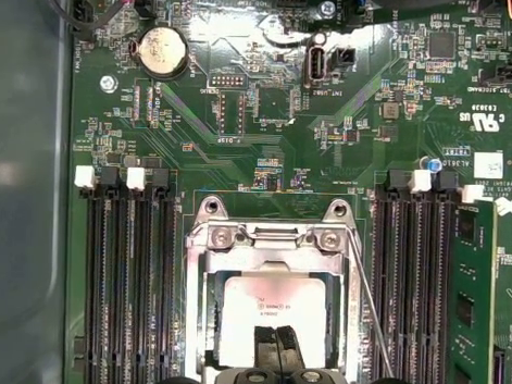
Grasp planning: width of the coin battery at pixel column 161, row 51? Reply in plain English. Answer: Close to 0.022 m.
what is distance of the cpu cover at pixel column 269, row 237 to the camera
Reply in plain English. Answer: Looks like 0.182 m.
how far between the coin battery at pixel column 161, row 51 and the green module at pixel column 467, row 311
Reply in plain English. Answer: Approximately 0.164 m.
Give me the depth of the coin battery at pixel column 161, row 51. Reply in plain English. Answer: Its depth is about 0.182 m.
